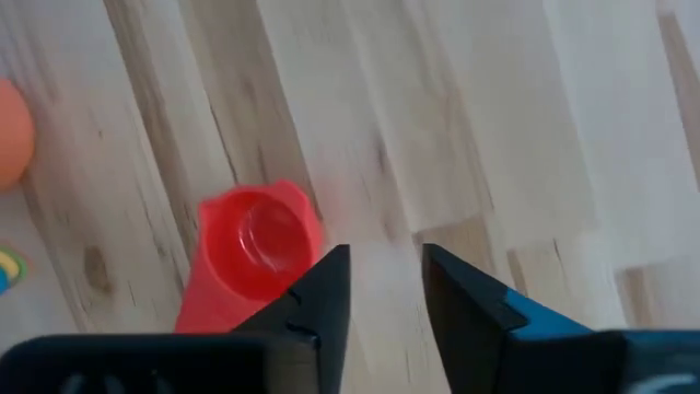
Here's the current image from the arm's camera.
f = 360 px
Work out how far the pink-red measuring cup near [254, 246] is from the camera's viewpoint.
7.7 inches
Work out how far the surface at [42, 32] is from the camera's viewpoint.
8.4 inches
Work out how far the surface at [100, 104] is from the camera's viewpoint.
8.3 inches
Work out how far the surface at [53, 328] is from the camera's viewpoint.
9.2 inches
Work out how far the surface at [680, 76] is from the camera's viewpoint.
6.3 inches
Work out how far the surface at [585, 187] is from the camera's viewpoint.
6.8 inches
